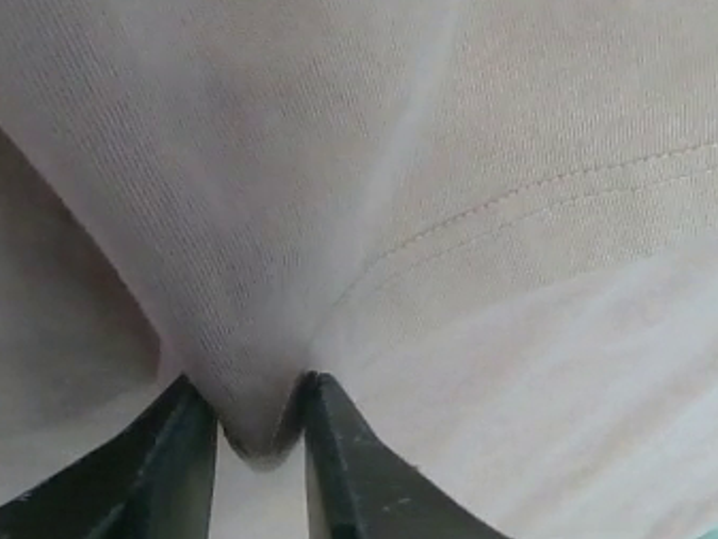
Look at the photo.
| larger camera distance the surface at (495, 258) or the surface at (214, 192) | surface at (495, 258) |
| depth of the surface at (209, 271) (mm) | 128 |
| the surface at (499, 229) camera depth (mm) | 163 |
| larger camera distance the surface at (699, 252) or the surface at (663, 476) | surface at (663, 476) |
